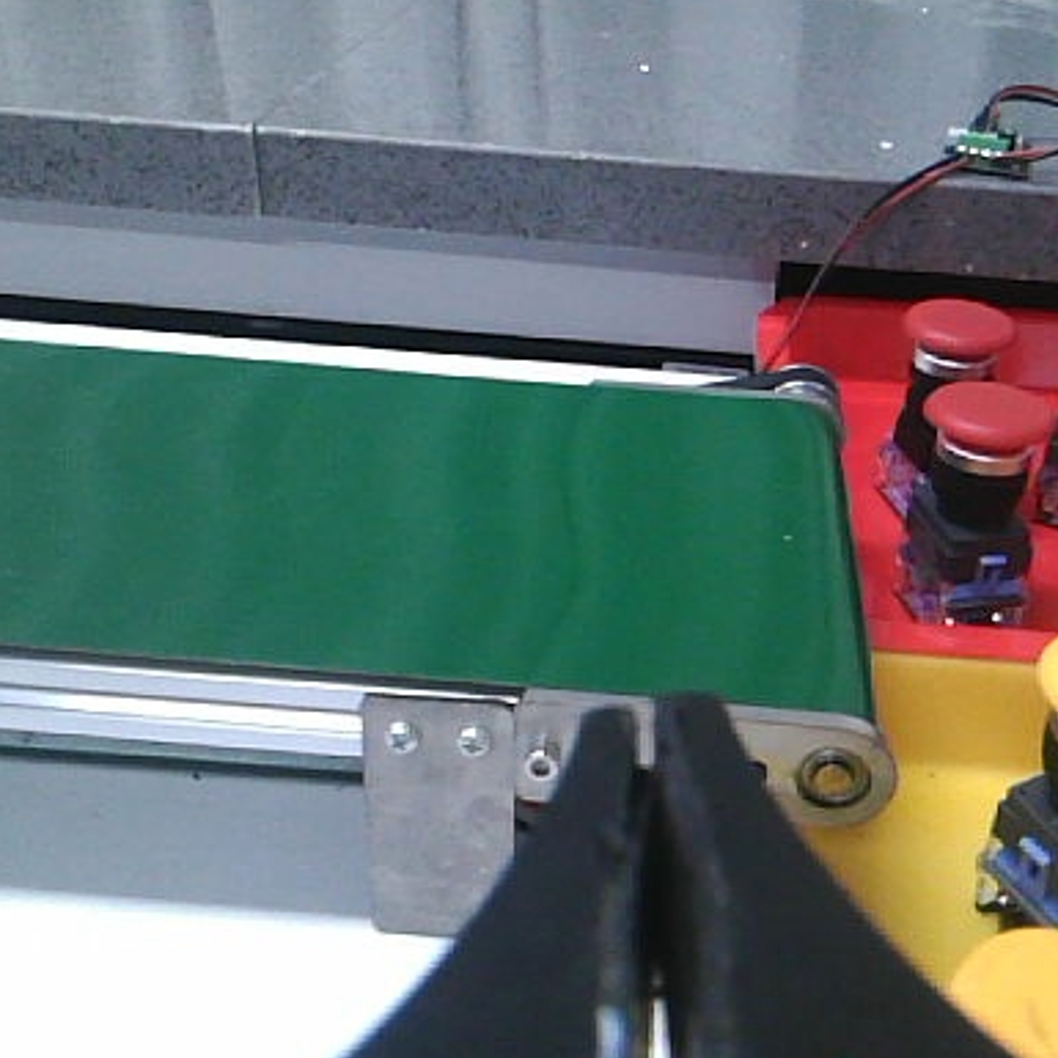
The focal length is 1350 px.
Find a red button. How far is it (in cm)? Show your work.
Pixel: (982, 416)
Opposite edges: (927, 419), (1053, 419)
Apparent span = 1053 - 927 = 126 px
Actual span ≈ 3.7 cm
Distance = focal length · actual span / apparent span = 1350 · 3.7 / 126 = 39.6 cm
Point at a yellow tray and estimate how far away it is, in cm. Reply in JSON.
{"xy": [963, 718], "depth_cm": 37.6}
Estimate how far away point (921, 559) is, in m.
0.430
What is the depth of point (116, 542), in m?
0.332
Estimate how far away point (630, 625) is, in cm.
31.4
